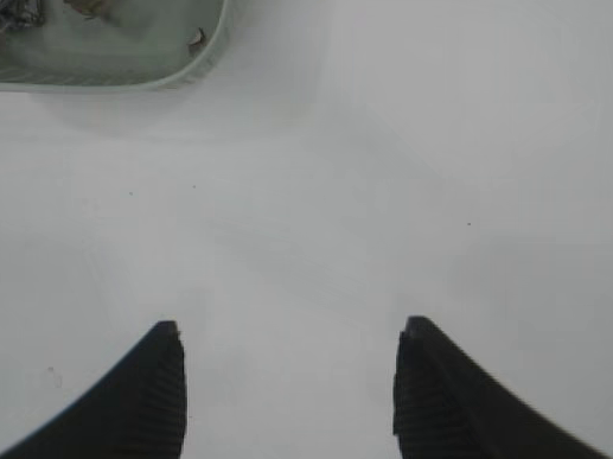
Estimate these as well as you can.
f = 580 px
Camera distance of point (x=562, y=189) (cm)? Answer: 31.7 centimetres.
Judging from the image, how far is point (x=448, y=76) from point (x=260, y=351) (cm)? Answer: 18.0 centimetres.
Q: distance between point (x=225, y=55) and point (x=562, y=189) (cm)? Answer: 19.3 centimetres.
